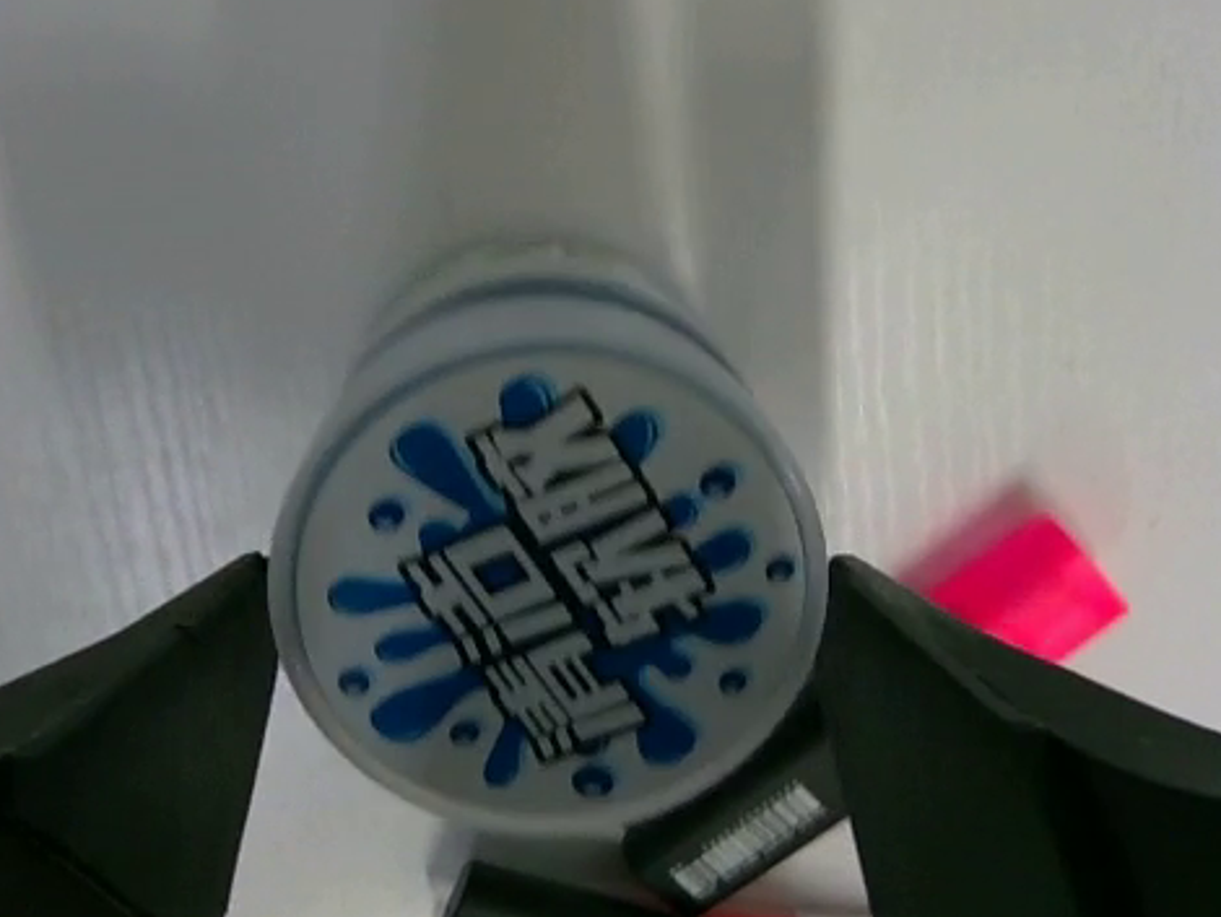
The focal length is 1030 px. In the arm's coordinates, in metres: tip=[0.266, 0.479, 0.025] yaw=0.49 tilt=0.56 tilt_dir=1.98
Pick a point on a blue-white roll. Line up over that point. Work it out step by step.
Blue-white roll: pixel (546, 598)
Going straight down, the gripper lands at: (545, 576)
Gap right in the picture ≈ -0.001 m
Gap up in the picture ≈ 0.012 m, after correcting for the viewing angle (in raw pixels, the point is below the landing spot)
Picture right, in the arm's axes = (cos(yaw), sin(yaw)) = (cos(0.49), sin(0.49)) = (0.882, 0.471)
Picture up, in the arm's axes = (-sin(yaw), cos(yaw)) = (-0.471, 0.882)
Move = gap right * picture right + gap up * picture up = -0.001 * (0.882, 0.471) + 0.012 * (-0.471, 0.882) = (-0.007, 0.010) m
Goal = tip + move = (0.266, 0.479) + (-0.007, 0.010) = (0.259, 0.489) m
Length of the move = sqrt((-0.007)^2 + 0.010^2) = 0.012 m
Lined up before the move (within 0.02 m)? 0.012 < 0.02, so yes
